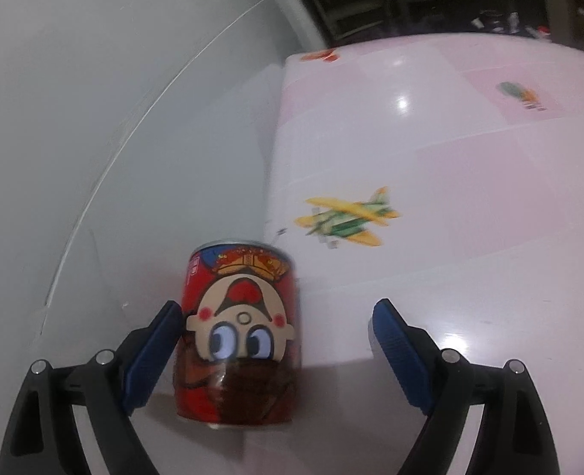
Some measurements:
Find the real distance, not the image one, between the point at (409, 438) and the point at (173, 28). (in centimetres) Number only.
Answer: 33.4
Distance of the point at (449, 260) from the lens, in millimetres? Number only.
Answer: 131
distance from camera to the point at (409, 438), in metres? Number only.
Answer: 0.093
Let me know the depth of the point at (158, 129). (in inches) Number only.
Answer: 5.6
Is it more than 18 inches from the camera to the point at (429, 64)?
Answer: No.
